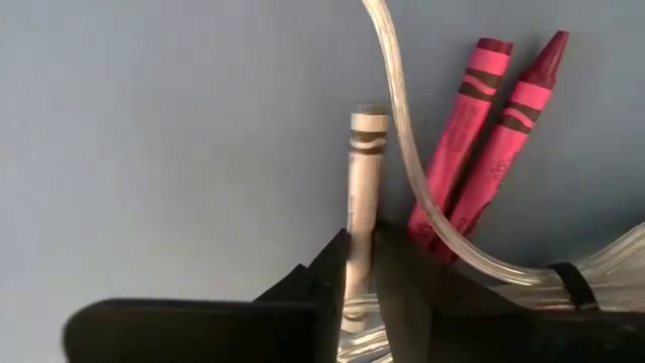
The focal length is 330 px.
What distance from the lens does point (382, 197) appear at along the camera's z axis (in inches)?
3.84

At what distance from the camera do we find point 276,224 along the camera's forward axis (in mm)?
109

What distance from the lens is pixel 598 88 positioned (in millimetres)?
79

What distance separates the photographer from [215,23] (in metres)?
0.09

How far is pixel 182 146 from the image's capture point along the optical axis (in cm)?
10.3

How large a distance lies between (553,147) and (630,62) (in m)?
0.02

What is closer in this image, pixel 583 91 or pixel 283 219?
pixel 583 91

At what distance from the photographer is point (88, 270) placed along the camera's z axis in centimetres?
13.2

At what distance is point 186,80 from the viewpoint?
0.310 ft

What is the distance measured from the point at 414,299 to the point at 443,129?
4.4cm

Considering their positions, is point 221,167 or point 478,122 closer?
point 478,122

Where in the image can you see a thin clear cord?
(404, 151)

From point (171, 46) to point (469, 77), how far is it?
0.08 meters

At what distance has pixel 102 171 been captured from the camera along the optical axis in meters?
0.11

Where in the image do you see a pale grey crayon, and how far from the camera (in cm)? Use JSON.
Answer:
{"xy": [360, 192], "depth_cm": 9.4}

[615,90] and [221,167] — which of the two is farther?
[221,167]

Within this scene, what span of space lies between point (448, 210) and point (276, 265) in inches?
2.41

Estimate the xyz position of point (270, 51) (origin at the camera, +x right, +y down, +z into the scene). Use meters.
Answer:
(-0.015, -0.036, 0.088)

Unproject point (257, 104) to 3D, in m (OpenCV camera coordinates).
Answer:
(-0.020, -0.023, 0.094)
